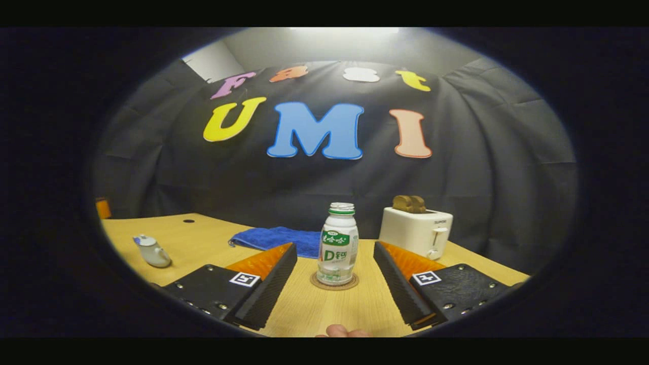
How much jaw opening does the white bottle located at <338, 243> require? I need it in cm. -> 6.0 cm
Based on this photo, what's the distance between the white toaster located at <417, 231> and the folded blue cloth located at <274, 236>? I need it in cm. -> 36.6 cm
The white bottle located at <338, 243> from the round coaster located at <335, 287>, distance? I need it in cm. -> 10.4 cm
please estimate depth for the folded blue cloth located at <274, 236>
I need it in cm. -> 39.4 cm
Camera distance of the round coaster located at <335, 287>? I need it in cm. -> 21.9 cm
